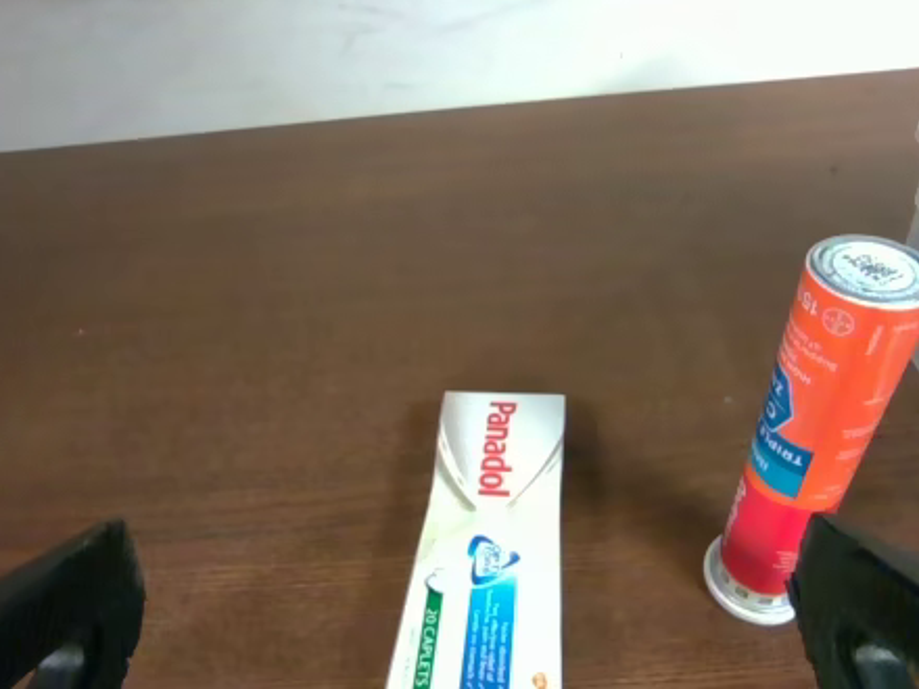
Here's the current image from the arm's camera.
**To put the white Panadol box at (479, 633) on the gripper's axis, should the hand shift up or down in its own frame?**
Down.

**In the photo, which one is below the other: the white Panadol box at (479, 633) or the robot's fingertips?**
The white Panadol box at (479, 633).

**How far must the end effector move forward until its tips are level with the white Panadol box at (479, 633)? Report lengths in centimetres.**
About 7.0 centimetres.

